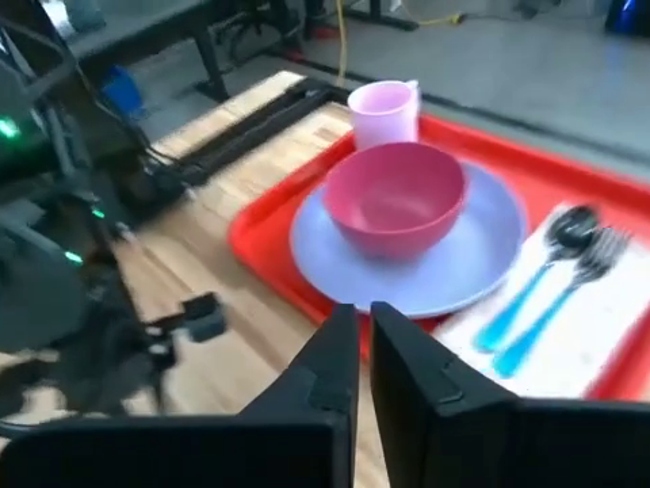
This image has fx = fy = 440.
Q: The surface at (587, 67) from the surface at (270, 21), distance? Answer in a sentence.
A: It comes to 7 feet.
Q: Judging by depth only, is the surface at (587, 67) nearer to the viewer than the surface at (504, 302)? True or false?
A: false
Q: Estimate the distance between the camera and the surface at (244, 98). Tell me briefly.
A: 3 feet, roughly.
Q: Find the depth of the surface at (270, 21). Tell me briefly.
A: 11 feet.
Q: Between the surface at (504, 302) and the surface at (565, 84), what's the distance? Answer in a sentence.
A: It's about 8 feet.
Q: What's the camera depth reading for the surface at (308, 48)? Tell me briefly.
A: About 11 feet.
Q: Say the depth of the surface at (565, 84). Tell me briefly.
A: Approximately 8 feet.
